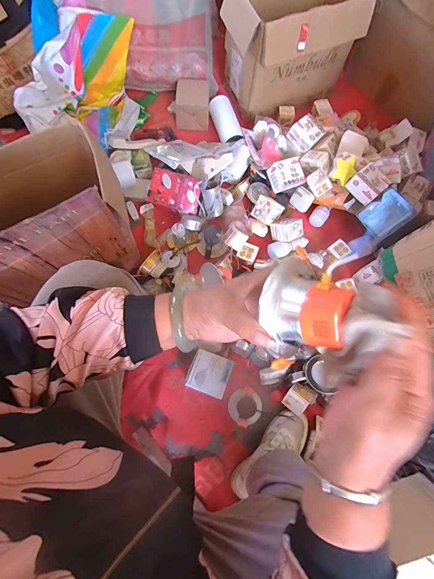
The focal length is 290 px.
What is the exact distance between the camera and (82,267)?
1.323 feet

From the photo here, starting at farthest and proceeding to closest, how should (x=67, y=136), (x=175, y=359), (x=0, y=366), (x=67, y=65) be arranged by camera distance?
(x=67, y=65), (x=175, y=359), (x=67, y=136), (x=0, y=366)

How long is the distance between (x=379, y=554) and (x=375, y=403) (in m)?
0.128

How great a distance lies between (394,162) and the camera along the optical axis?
846 millimetres

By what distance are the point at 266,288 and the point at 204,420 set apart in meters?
0.618

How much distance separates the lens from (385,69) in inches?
40.20

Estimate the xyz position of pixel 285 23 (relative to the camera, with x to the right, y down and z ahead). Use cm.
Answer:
(18.2, -70.5, 76.8)

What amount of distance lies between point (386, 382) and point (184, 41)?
45.06 inches

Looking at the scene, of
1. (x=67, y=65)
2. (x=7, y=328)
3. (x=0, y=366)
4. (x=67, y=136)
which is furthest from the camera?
(x=67, y=65)

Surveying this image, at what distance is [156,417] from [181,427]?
0.227 ft

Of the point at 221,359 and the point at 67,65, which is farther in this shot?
the point at 67,65

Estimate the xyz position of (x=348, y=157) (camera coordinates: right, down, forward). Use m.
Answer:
(0.380, -0.382, 0.846)

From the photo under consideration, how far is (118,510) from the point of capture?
0.221 metres

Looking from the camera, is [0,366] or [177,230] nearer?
[0,366]

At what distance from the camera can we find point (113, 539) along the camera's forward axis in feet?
0.690

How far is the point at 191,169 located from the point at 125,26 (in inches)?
19.67

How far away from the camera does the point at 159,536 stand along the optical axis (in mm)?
238

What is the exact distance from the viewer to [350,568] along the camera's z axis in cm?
22.8

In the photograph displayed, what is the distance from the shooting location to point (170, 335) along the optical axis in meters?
0.325

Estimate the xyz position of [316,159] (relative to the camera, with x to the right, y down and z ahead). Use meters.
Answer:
(0.295, -0.387, 0.871)

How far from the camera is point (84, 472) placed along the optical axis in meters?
0.247

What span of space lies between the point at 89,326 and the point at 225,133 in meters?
0.874
